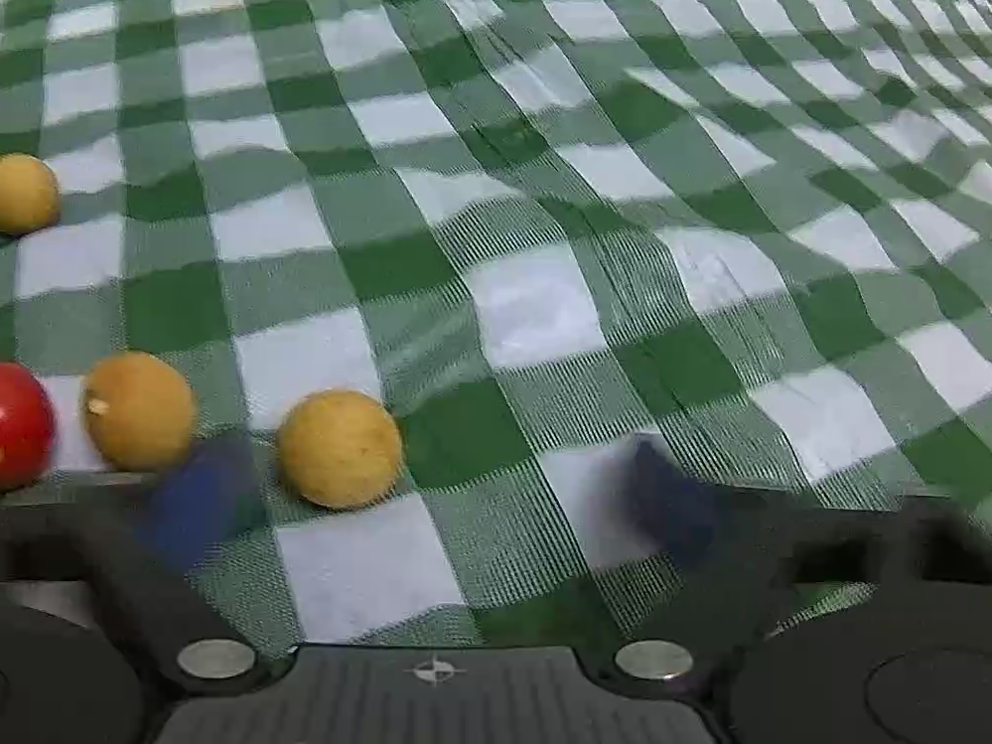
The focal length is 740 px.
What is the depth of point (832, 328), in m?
0.189
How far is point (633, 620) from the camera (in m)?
0.128
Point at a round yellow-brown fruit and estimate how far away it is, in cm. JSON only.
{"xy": [341, 453], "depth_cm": 14.4}
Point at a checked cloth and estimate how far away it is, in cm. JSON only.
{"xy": [517, 23], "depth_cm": 32.3}
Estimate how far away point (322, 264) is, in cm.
20.2
